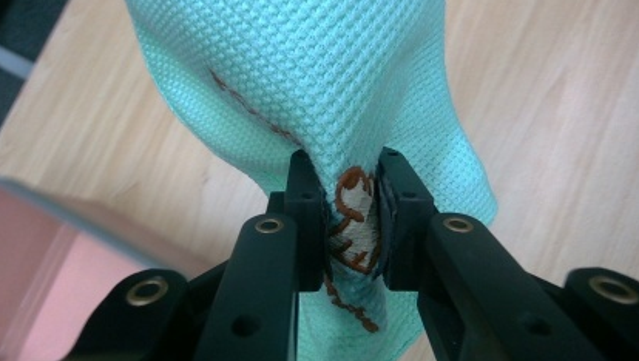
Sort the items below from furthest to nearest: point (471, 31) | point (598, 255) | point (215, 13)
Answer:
point (471, 31) > point (598, 255) > point (215, 13)

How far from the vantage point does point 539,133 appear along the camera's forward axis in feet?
0.796

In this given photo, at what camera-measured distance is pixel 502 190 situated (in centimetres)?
24.3

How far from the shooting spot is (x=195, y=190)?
293 millimetres

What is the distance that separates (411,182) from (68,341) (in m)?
0.353

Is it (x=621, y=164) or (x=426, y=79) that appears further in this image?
(x=621, y=164)

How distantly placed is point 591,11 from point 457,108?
120 mm

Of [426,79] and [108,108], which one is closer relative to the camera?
[426,79]

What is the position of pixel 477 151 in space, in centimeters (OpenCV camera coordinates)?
(11.9, -2.1, 25.0)

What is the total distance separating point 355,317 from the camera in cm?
9.9

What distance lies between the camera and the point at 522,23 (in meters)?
0.255

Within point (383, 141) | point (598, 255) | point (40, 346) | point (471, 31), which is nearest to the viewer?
point (383, 141)

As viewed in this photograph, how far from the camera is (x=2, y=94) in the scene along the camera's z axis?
94.4 cm

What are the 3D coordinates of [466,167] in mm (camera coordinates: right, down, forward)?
(62, -5, 139)

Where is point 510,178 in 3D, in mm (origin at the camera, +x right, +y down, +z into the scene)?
(139, -2, 243)

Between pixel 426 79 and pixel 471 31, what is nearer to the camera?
pixel 426 79

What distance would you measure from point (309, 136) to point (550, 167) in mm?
225

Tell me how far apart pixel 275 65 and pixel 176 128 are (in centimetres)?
25.2

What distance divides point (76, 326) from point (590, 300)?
1.219ft

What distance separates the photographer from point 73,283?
0.303 meters

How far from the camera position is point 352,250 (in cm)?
9.4

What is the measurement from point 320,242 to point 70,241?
324 mm

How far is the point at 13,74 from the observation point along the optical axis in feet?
3.107
